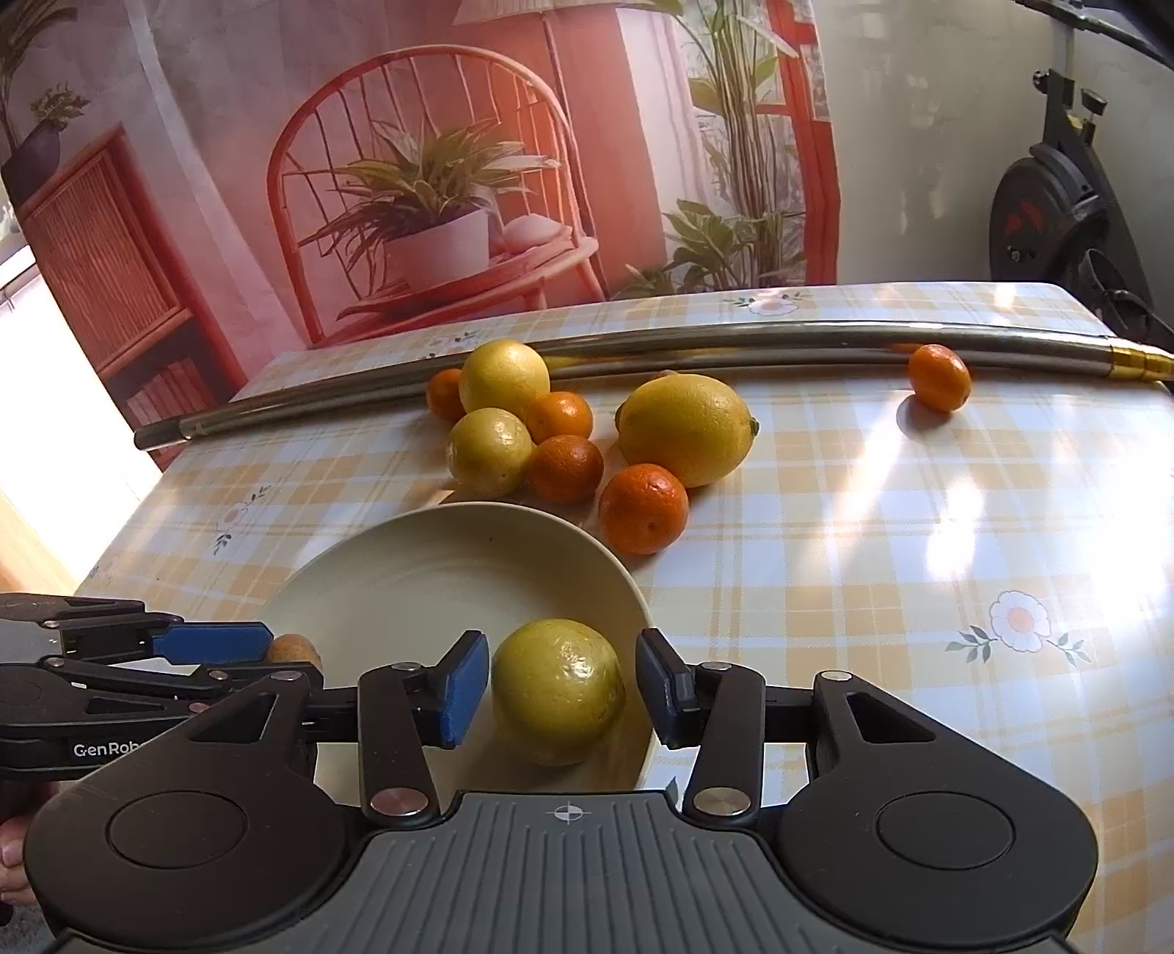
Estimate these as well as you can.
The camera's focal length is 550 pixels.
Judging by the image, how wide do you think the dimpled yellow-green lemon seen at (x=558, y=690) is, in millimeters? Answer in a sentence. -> From the image, the width of the dimpled yellow-green lemon seen at (x=558, y=690) is estimated at 33 millimeters.
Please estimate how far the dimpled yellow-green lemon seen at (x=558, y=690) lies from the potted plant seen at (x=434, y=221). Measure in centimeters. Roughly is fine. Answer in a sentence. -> Going straight from the dimpled yellow-green lemon seen at (x=558, y=690) to the potted plant seen at (x=434, y=221) covers 68 centimeters.
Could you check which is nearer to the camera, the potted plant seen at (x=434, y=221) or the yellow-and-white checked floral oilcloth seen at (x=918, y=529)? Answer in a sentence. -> Between the potted plant seen at (x=434, y=221) and the yellow-and-white checked floral oilcloth seen at (x=918, y=529), the lens is nearest to the yellow-and-white checked floral oilcloth.
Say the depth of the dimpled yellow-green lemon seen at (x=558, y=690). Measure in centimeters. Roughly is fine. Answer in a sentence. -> The range from the camera to the dimpled yellow-green lemon seen at (x=558, y=690) is 13 centimeters.
